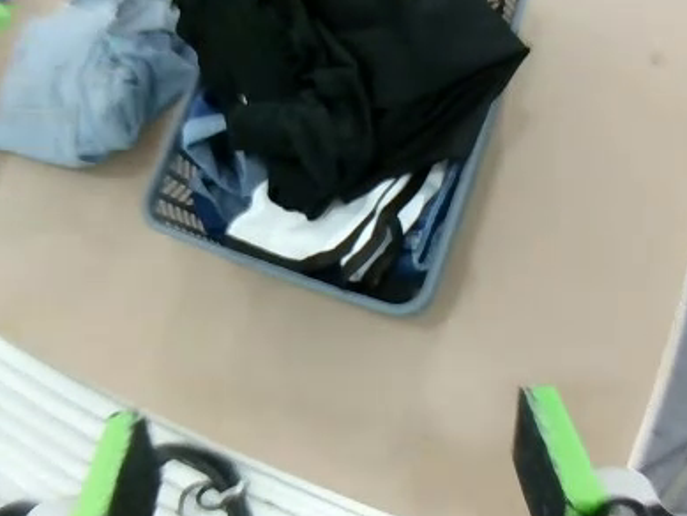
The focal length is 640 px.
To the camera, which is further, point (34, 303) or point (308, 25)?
point (34, 303)

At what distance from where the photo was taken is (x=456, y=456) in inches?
19.71

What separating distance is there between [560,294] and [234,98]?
0.30m

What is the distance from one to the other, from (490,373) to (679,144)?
26.1 centimetres

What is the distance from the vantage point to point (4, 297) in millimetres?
619

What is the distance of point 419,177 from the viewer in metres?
0.44

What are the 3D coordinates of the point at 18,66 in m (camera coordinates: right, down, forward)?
(-0.355, -0.207, 0.618)

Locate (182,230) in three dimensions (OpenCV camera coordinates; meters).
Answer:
(-0.120, -0.020, 0.470)

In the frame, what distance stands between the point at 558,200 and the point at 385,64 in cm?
21.3

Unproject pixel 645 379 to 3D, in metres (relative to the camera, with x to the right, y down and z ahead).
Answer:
(0.245, 0.099, 0.479)

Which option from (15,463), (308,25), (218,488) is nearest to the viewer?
(308,25)

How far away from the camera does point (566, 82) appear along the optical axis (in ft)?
1.76

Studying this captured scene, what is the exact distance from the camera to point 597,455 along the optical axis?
475mm

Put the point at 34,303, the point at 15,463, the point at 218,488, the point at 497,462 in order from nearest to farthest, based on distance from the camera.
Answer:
the point at 497,462 < the point at 34,303 < the point at 218,488 < the point at 15,463

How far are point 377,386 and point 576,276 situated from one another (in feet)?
0.62

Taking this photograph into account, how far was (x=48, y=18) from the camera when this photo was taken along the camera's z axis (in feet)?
2.04

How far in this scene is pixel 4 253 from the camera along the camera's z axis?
62.9 centimetres

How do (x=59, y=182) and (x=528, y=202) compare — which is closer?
(x=528, y=202)

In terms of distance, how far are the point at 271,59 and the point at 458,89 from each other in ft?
0.42

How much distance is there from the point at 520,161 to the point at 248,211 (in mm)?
239

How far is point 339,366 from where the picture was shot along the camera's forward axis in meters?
0.53

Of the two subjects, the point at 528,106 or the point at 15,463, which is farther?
the point at 15,463

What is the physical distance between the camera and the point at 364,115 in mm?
401
